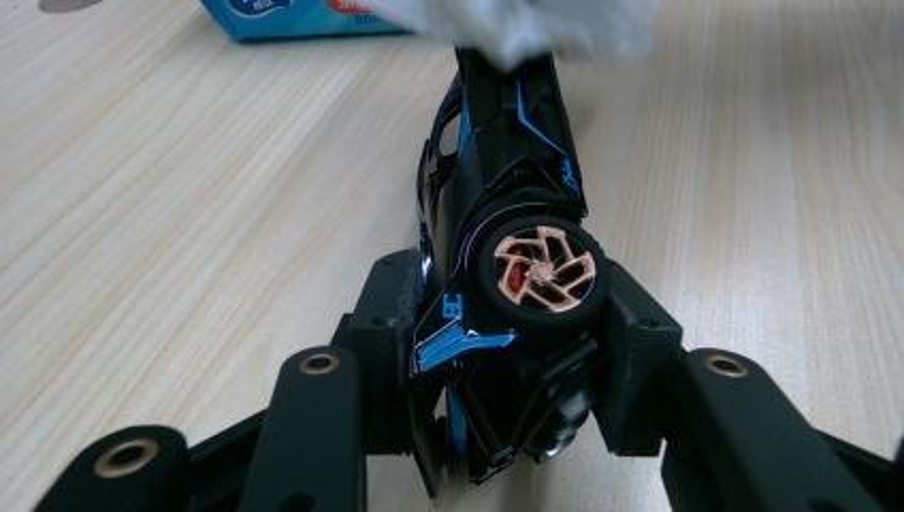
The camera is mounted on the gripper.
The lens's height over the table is 130 mm.
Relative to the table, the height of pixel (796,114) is 0 mm.
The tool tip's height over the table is 32 mm.
